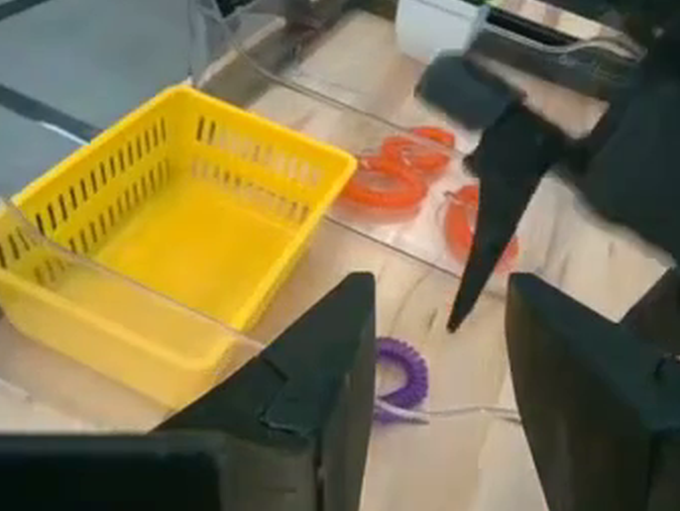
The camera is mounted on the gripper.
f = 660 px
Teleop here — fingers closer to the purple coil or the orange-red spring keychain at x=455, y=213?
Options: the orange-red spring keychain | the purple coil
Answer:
the purple coil
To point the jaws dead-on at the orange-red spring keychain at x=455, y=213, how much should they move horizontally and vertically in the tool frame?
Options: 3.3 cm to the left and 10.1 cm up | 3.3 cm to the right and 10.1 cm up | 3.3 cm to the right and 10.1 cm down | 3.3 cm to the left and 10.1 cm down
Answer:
3.3 cm to the right and 10.1 cm down
